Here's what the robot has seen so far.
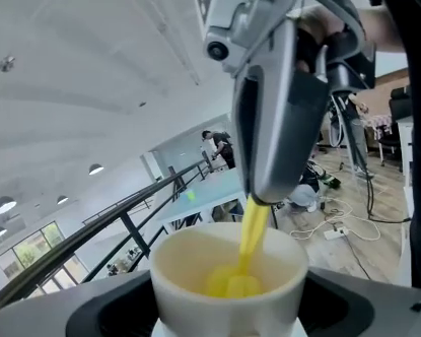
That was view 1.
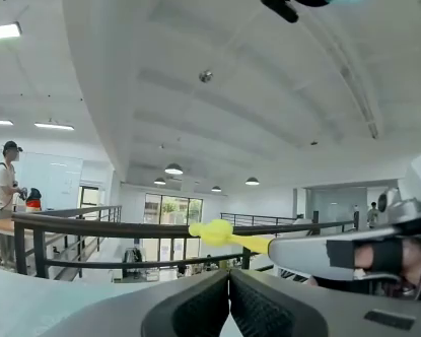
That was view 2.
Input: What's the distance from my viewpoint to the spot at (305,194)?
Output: 5.16 m
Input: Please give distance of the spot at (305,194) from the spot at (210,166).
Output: 4.45 m
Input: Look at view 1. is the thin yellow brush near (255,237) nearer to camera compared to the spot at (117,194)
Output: yes
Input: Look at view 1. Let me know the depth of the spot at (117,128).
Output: 5.38 m
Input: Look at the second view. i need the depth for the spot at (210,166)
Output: 7.53 m
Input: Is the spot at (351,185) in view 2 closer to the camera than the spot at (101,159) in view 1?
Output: yes
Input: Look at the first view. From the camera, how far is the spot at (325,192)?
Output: 1.87 m
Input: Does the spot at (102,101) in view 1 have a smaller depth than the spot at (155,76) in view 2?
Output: no
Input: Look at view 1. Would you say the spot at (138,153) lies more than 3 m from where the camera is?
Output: yes
